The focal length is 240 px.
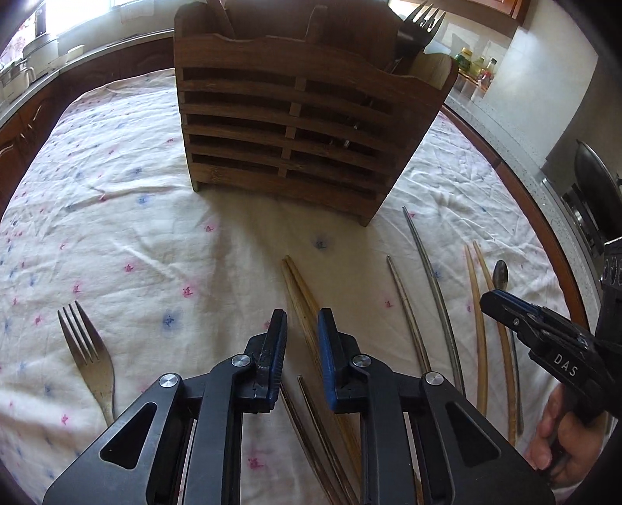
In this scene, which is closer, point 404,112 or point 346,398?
point 346,398

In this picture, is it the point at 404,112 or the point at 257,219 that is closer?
the point at 404,112

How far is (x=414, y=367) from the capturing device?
130mm

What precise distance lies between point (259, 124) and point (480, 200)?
1.006ft

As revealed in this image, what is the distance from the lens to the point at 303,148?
0.134 metres

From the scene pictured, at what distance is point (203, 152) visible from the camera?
0.141 metres

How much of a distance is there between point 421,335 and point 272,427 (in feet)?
0.369

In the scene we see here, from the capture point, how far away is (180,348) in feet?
0.366

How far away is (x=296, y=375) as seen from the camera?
11.8 centimetres

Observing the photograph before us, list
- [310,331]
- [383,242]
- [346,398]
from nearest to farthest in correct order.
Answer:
[346,398]
[310,331]
[383,242]

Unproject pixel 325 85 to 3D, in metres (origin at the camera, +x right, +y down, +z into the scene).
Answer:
(0.014, -0.086, 0.099)

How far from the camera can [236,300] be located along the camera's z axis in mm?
133

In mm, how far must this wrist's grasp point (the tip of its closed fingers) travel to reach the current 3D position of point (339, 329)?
27

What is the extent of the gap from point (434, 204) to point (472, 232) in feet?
0.191

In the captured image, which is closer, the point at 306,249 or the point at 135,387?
the point at 135,387

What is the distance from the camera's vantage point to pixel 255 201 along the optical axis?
0.174 m

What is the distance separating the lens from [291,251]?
0.158m

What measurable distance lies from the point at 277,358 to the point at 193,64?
149 millimetres

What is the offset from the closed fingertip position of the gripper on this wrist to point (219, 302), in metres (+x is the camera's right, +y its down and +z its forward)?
(-0.045, -0.008, 0.000)

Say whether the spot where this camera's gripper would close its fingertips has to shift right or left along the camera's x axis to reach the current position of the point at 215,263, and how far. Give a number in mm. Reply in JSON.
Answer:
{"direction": "left", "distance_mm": 51}

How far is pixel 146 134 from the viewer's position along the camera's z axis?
200 millimetres

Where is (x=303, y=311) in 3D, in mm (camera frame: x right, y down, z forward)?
(2, 33, 137)

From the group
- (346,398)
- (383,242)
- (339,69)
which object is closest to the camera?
(346,398)

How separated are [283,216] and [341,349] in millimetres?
111

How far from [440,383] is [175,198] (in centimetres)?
19.4

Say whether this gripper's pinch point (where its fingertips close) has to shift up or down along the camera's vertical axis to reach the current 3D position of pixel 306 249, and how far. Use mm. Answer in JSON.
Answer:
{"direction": "up", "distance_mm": 39}

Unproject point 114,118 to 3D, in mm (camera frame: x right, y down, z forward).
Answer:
(-253, -188, 215)
